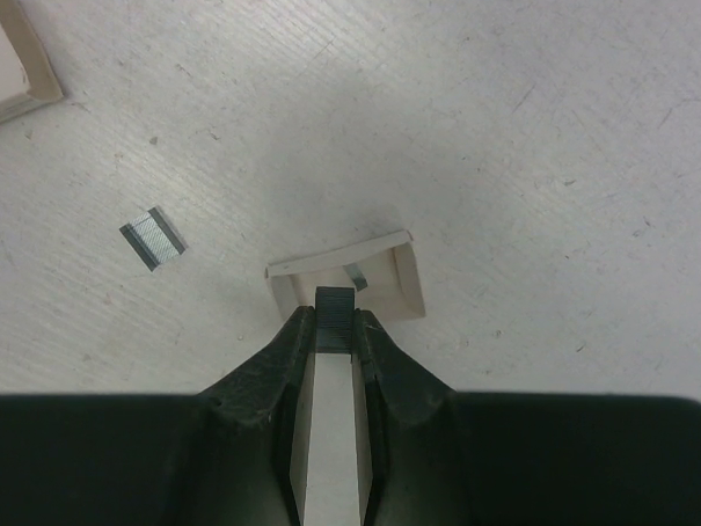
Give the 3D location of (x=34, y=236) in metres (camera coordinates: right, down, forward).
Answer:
(-0.110, -0.009, 0.156)

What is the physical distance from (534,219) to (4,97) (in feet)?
0.57

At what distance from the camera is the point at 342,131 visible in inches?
6.02

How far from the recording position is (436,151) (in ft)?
0.52

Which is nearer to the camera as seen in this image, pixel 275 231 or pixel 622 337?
pixel 275 231

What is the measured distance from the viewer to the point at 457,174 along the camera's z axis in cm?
16.2

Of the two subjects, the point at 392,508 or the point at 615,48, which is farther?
the point at 615,48

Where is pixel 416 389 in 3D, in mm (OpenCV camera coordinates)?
(12, 23, 81)

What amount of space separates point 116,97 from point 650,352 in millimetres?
229

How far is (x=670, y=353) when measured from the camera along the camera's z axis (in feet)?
0.65

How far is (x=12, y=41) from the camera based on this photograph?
121 mm

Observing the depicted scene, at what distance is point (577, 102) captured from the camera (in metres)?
0.16

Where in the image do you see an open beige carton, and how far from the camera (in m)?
(398,279), 0.172 m

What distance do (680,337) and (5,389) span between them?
27.7cm

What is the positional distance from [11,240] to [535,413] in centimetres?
18.1

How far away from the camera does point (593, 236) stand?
0.17 metres

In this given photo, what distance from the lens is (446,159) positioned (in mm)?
159

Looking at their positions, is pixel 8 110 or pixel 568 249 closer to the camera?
pixel 8 110
